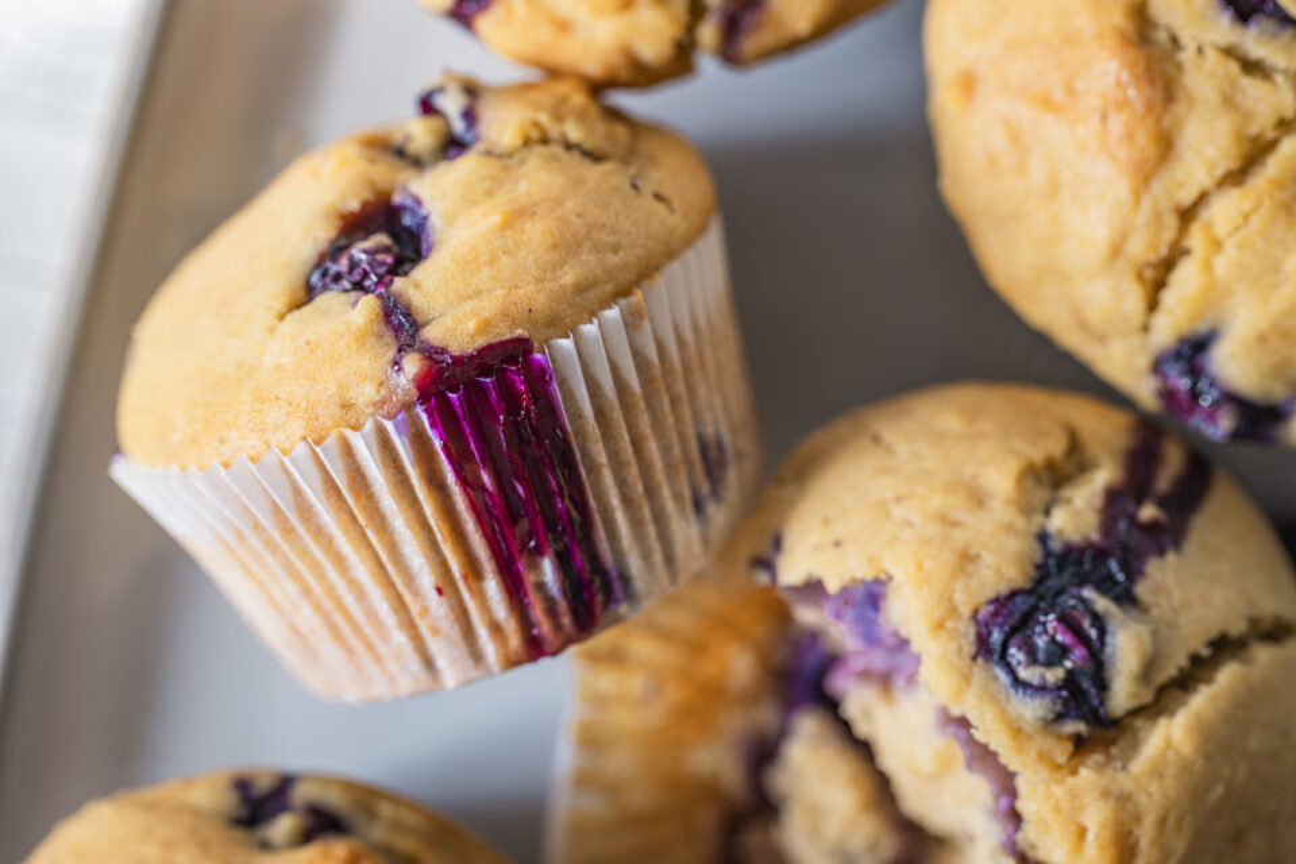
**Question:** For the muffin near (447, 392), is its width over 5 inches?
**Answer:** No

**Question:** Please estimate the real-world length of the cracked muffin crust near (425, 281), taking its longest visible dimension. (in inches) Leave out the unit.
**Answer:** 2.7

